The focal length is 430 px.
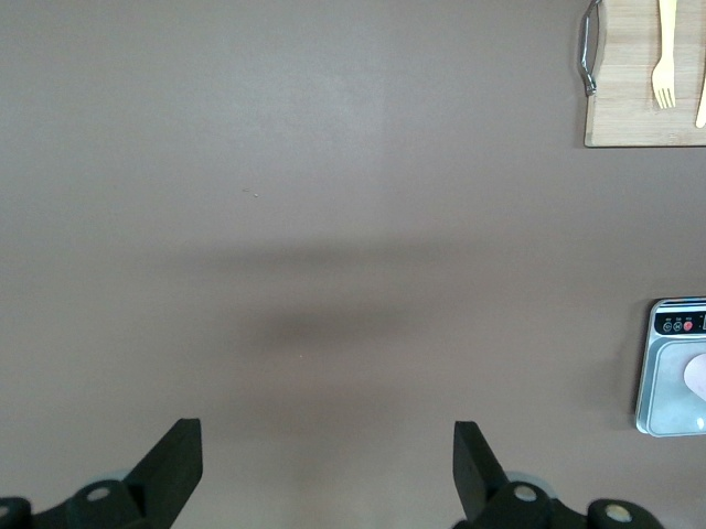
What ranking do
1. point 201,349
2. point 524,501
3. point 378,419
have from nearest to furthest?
point 524,501, point 201,349, point 378,419

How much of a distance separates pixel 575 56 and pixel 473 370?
0.416m

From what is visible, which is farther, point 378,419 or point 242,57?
point 378,419

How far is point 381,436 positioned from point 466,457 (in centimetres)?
50.3

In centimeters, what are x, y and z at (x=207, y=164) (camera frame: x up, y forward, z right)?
(12.4, 50.5, -17.6)

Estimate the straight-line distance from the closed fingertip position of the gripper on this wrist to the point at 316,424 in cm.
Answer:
45.6

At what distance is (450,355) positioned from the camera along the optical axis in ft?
1.910

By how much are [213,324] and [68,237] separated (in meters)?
0.200

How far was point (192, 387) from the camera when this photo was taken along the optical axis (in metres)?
0.566

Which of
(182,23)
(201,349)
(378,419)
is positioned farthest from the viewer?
(378,419)

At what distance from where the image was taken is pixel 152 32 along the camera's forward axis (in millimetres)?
469

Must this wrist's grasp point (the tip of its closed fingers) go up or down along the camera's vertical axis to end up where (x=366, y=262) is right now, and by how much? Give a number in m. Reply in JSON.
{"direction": "up", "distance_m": 0.070}

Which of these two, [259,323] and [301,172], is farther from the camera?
[259,323]

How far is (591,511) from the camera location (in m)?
0.097

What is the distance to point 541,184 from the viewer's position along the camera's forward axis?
538 mm

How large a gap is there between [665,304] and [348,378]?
1.436 feet

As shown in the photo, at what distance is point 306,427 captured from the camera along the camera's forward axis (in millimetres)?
591

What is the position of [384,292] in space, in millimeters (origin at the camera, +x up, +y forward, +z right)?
(-30, 556, 36)

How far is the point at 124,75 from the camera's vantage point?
0.477 m

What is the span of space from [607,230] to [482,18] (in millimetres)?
310

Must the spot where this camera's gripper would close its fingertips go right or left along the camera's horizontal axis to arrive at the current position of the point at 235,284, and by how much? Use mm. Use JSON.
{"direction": "left", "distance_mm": 142}

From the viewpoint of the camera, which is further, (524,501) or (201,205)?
(201,205)

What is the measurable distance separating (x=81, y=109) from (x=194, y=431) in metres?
0.486

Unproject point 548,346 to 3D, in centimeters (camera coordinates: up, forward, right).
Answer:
(-10.7, 59.0, 26.6)

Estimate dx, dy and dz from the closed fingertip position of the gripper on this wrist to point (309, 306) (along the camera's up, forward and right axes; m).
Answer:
(0.014, 0.389, -0.050)

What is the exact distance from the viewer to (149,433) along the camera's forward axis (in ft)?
1.893

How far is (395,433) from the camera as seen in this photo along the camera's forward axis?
60.3 centimetres
